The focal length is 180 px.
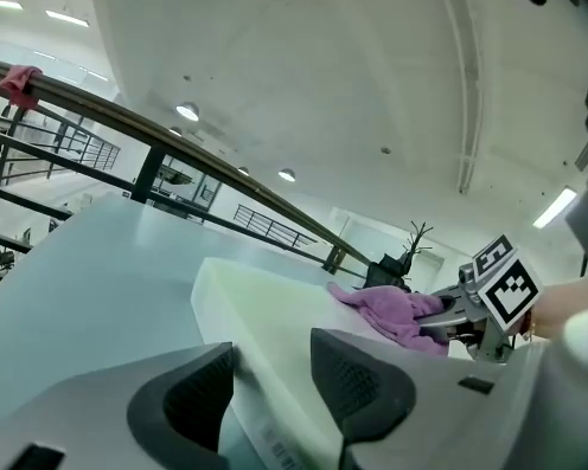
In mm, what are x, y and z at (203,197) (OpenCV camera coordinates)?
(-3359, -1467, 6169)

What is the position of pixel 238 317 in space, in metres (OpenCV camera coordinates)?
(-0.040, 0.062, 0.120)

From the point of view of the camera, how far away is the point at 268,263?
1.997ft

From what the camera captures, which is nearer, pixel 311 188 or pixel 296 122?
pixel 296 122

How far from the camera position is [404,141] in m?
2.991

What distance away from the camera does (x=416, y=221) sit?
3763 mm

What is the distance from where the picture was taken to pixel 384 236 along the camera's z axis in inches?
198.34

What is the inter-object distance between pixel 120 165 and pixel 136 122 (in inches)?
245.28

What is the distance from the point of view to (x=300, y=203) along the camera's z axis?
571.9 cm

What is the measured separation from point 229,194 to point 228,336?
6.899 meters

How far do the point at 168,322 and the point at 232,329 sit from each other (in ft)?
0.257

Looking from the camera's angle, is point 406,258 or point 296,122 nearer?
point 406,258

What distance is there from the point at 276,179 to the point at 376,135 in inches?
134.80

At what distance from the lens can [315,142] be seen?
4183 millimetres

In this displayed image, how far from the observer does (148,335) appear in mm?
109

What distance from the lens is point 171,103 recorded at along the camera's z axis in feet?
12.448

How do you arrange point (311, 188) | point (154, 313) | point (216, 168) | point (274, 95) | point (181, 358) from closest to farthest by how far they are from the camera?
1. point (181, 358)
2. point (154, 313)
3. point (216, 168)
4. point (274, 95)
5. point (311, 188)
